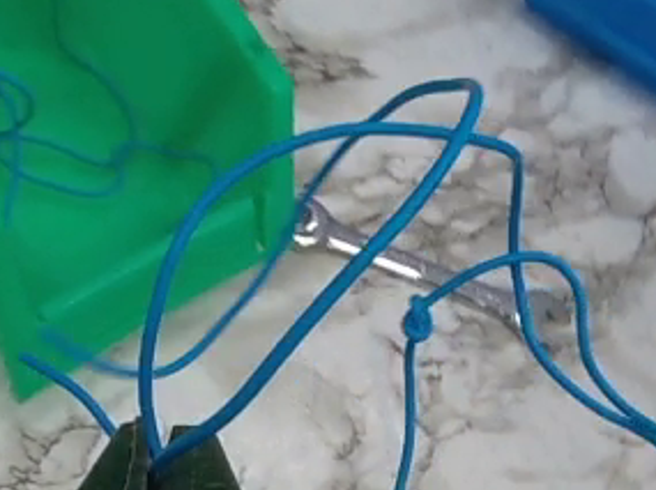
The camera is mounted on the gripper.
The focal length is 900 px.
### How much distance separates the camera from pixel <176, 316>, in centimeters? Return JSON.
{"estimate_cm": 33.7}

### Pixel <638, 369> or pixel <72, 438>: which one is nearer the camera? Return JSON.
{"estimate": "pixel <72, 438>"}

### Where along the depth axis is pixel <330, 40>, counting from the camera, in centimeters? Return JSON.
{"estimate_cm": 43.6}

